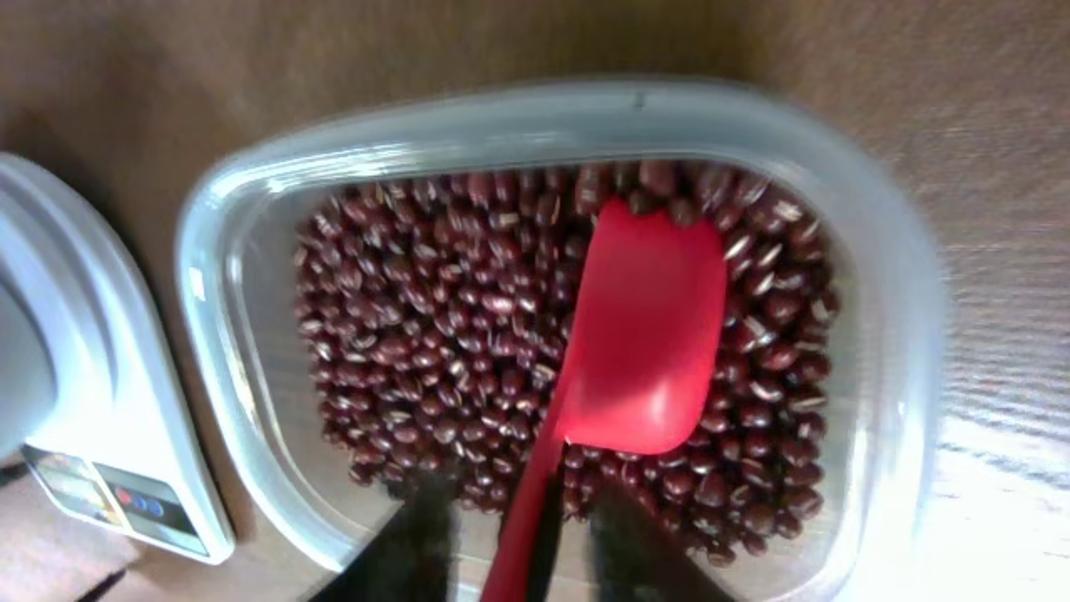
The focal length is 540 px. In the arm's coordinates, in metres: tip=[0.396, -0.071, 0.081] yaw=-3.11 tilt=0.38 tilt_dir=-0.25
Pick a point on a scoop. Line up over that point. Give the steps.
Scoop: at (637, 370)
Spot straight below the gripper: (568, 434)
Offset right in the image ≈ 0.012 m
Offset up in the image ≈ 0.015 m
Image right, in the arm's axes = (cos(yaw), sin(yaw)) = (cos(-3.11), sin(-3.11)) = (-1.000, -0.032)
Image up, in the arm's axes = (-sin(yaw), cos(yaw)) = (0.032, -1.000)
Move = offset right × image right + offset up × image up = 0.012 × (-1.000, -0.032) + 0.015 × (0.032, -1.000) = (-0.012, -0.015) m
Target = tip + move = (0.396, -0.071) + (-0.012, -0.015) = (0.384, -0.086) m
Distance to move = √((-0.012)² + (-0.015)²) = 0.019 m
Already lined up (within 0.02 m)? 0.019 < 0.02, so yes
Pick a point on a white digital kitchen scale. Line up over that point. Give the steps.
White digital kitchen scale: at (94, 417)
Spot straight below the gripper: (568, 434)
Offset right in the image ≈ -0.245 m
Offset up in the image ≈ -0.071 m, after correcting for the viewing angle (in raw pixels, the point is above the landing spot)
Image right, in the arm's axes = (cos(yaw), sin(yaw)) = (cos(-3.11), sin(-3.11)) = (-1.000, -0.032)
Image up, in the arm's axes = (-sin(yaw), cos(yaw)) = (0.032, -1.000)
Move = offset right × image right + offset up × image up = -0.245 × (-1.000, -0.032) + (-0.071) × (0.032, -1.000) = (0.243, 0.079) m
Target = tip + move = (0.396, -0.071) + (0.243, 0.079) = (0.639, 0.008) m
Distance to move = √(0.243² + 0.079²) = 0.256 m
Already lined up (within 0.02 m)? 0.256 ≥ 0.02, so no
